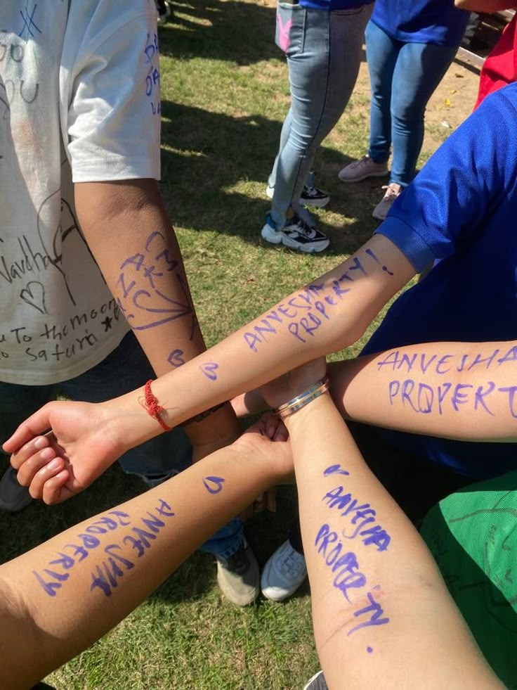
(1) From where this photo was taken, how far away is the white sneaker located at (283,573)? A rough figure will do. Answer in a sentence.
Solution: Relative to the camera, the white sneaker located at (283,573) sits at a depth of 209 cm.
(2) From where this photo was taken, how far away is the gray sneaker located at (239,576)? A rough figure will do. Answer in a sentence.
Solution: Relative to the camera, the gray sneaker located at (239,576) sits at a depth of 208 cm.
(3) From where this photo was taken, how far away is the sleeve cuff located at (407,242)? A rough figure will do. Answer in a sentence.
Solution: Relative to the camera, the sleeve cuff located at (407,242) sits at a depth of 145 cm.
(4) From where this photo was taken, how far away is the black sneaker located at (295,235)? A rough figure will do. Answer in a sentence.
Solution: Relative to the camera, the black sneaker located at (295,235) sits at a depth of 316 cm.
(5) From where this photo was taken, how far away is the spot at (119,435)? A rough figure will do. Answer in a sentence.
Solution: Relative to the camera, the spot at (119,435) sits at a depth of 149 cm.
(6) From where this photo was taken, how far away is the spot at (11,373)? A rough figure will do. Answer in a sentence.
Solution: Relative to the camera, the spot at (11,373) sits at a depth of 168 cm.
